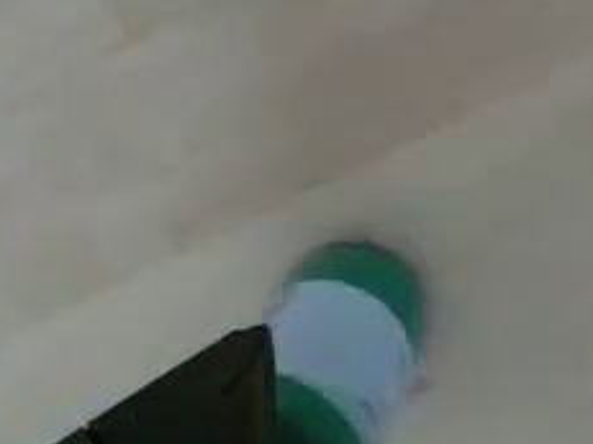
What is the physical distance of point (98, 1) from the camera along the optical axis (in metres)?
0.18

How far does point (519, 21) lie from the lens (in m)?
0.17

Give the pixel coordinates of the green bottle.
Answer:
(332,368)

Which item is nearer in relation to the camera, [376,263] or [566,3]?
[566,3]

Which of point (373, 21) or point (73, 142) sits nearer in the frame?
point (373, 21)

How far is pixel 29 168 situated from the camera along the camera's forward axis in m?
0.20

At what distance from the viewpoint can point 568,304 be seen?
18.7cm

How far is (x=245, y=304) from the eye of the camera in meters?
0.20

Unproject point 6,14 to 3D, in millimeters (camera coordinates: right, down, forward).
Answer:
(-62, -45, 188)

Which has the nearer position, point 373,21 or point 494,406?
point 373,21

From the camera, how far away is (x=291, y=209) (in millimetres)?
191

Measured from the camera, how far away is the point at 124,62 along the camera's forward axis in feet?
0.61

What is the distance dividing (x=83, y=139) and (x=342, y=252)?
0.06 metres

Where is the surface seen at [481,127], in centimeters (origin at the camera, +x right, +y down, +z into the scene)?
(4.0, -2.1, 17.7)

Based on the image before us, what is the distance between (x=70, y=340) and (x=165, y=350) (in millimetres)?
24

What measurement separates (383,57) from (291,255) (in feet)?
0.17

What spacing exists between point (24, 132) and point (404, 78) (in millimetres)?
87

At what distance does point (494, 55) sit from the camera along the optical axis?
0.562ft
